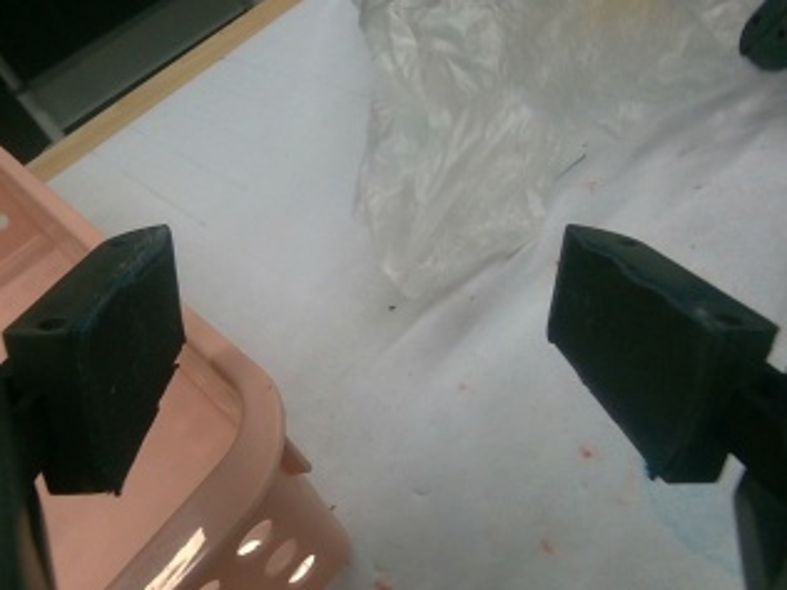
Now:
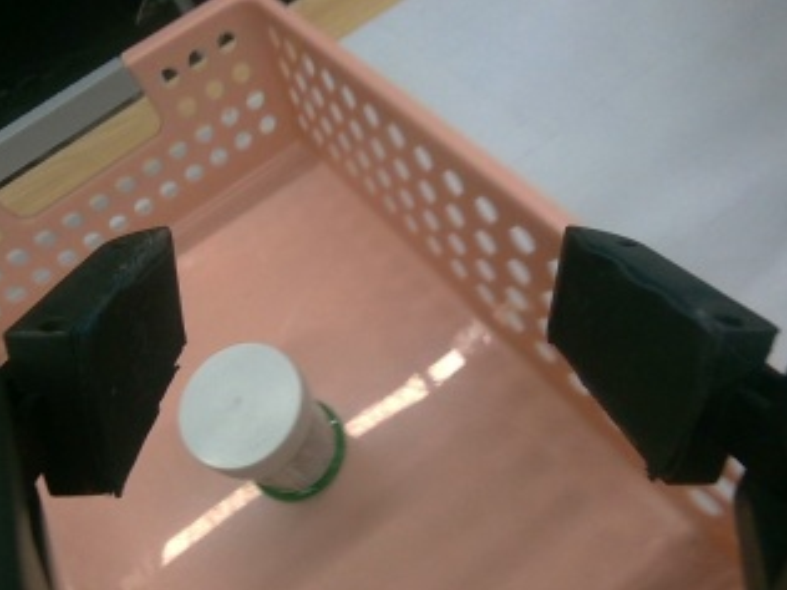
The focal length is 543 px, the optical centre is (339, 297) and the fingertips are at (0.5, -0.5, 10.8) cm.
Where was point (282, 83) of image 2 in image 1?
[0, 182]
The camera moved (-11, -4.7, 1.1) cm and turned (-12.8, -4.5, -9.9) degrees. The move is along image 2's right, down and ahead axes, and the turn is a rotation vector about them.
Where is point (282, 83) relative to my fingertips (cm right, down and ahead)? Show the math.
Match in image 1: (0, 182)
Lens distortion: small
Without the rotation = (0, 182) rotated by (12.8, 4.5, 9.9) degrees = (66, -2)
Shift in x = 66 - 282 = -216 px
Pixels from centre = 66 - 339 = -273 px
Depth = (focal length * move right - pixels from centre * move ahead) / shift = (543 * (-11) - (-273) * 1.1) / (-216) = (-5973 - (-300.3)) / (-216) = -5672.7 / (-216) = 26.3 cm
Right of the camera = (x - centre x) * depth / focal length = (282 - 339) * 26.3 / 543 = -2.8 cm
Down from the camera = (y - centre y) * depth / focal length = (83 - 297) * 26.3 / 543 = -10.4 cm
From the fingertips = (right, down, depth) - fingertips = (-2.8, -10.4, 26.3) - (0.5, -0.5, 10.8) = (-3.3, -9.9, 15.5) cm
Between the fingers? no
